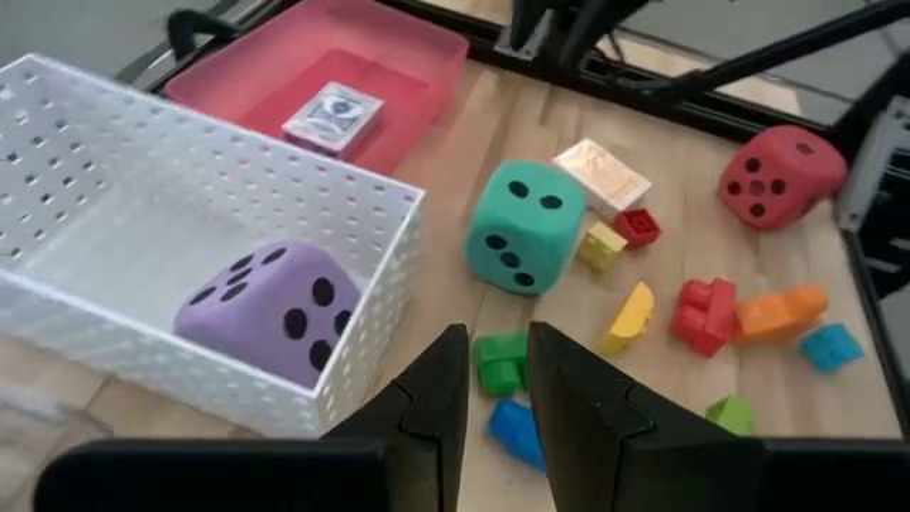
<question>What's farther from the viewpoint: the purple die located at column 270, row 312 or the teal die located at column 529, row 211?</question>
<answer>the teal die</answer>
